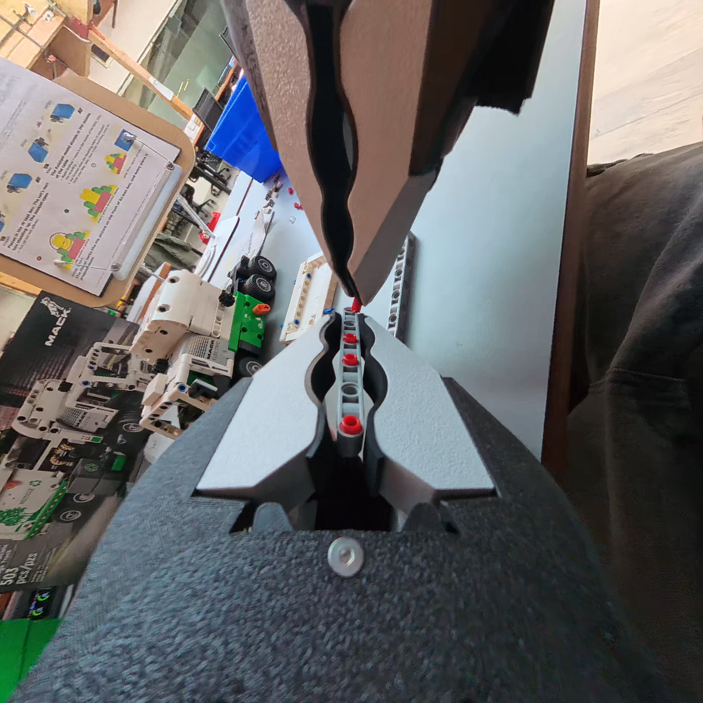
Please tell me whether the spot at (675, 131) or the spot at (236, 330) is farther from the camera.
Answer: spot at (675, 131)
Determine the distance from the spot at (30, 178) to the spot at (236, 330). Measure in millimeters. Leave out the unit.
Answer: 518
Measure how far the spot at (485, 78) and the spot at (414, 168) are from each other. Measure in millimeters. Leave out the unit.
Answer: 35
